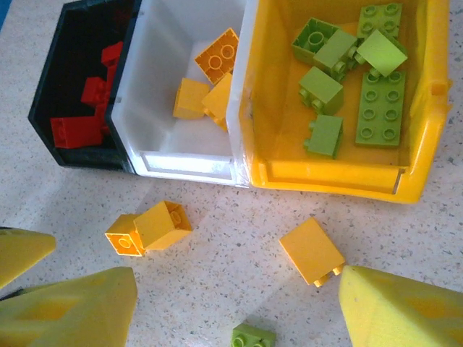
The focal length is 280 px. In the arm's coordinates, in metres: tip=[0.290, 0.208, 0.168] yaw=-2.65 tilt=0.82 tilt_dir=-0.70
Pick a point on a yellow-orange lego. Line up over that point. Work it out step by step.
Yellow-orange lego: at (311, 249)
Spot straight below the gripper: (300, 270)
Gap right in the image ≈ 0.009 m
Gap up in the image ≈ 0.013 m
Image right, in the arm's axes = (cos(yaw), sin(yaw)) = (cos(-2.65), sin(-2.65)) = (-0.882, -0.472)
Image up, in the arm's axes = (-sin(yaw), cos(yaw)) = (0.472, -0.882)
Move = gap right · image right + gap up · image up = 0.009 · (-0.882, -0.472) + 0.013 · (0.472, -0.882) = (-0.002, -0.016) m
New position = tip + move = (0.290, 0.208) + (-0.002, -0.016) = (0.288, 0.192) m
Length of the move = √((-0.002)² + (-0.016)²) = 0.016 m
Lined up to begin with (within 0.02 m)? 0.016 < 0.02, so yes
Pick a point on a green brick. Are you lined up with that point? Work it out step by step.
Green brick: at (323, 142)
Spot straight below the gripper: (300, 270)
Gap right in the image ≈ 0.025 m
Gap up in the image ≈ 0.092 m
Image right, in the arm's axes = (cos(yaw), sin(yaw)) = (cos(-2.65), sin(-2.65)) = (-0.882, -0.472)
Image up, in the arm's axes = (-sin(yaw), cos(yaw)) = (0.472, -0.882)
Move = gap right · image right + gap up · image up = 0.025 · (-0.882, -0.472) + 0.092 · (0.472, -0.882) = (0.021, -0.093) m
New position = tip + move = (0.290, 0.208) + (0.021, -0.093) = (0.311, 0.115) m
Length of the move = √(0.021² + (-0.093)²) = 0.095 m
Lined up (within 0.02 m)? 0.095 ≥ 0.02, so no
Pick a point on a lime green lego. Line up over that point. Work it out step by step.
Lime green lego: at (381, 101)
Spot straight below the gripper: (300, 270)
Gap right in the image ≈ 0.073 m
Gap up in the image ≈ 0.128 m
Image right, in the arm's axes = (cos(yaw), sin(yaw)) = (cos(-2.65), sin(-2.65)) = (-0.882, -0.472)
Image up, in the arm's axes = (-sin(yaw), cos(yaw)) = (0.472, -0.882)
Move = gap right · image right + gap up · image up = 0.073 · (-0.882, -0.472) + 0.128 · (0.472, -0.882) = (-0.004, -0.147) m
New position = tip + move = (0.290, 0.208) + (-0.004, -0.147) = (0.286, 0.061) m
Length of the move = √((-0.004)² + (-0.147)²) = 0.147 m
Lined up to begin with (within 0.02 m)? 0.147 ≥ 0.02, so no
